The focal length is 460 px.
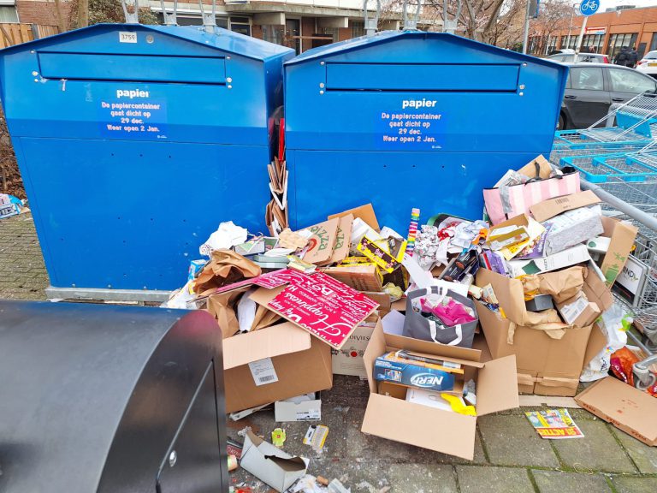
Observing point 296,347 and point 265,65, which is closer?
point 296,347

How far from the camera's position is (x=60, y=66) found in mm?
2963

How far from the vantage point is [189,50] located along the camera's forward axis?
9.47ft

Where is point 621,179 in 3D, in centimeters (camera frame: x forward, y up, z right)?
(348, 51, 222)

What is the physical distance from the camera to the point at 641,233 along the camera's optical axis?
2838mm

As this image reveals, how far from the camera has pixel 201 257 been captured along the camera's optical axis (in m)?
3.43

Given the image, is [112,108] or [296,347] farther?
[112,108]

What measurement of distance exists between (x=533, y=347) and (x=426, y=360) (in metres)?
0.64

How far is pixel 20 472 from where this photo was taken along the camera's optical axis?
29.9 inches

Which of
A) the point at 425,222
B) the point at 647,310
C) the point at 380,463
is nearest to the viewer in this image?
the point at 380,463

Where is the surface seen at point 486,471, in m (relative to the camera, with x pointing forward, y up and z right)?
(2.18, -1.06, 0.75)

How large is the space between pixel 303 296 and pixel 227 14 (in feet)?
65.8

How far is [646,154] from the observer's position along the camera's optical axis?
3.99 metres

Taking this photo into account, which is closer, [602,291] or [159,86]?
[602,291]

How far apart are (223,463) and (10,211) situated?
215 inches

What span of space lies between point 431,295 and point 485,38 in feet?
25.1

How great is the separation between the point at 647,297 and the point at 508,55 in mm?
1657

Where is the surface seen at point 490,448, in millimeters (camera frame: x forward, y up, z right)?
(2312, -1011, 814)

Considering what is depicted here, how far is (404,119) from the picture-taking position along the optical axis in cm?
295

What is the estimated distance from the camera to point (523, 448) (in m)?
2.31

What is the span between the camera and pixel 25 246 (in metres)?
4.68

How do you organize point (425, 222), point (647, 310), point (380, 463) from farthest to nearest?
point (425, 222)
point (647, 310)
point (380, 463)

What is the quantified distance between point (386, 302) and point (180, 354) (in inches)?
73.9
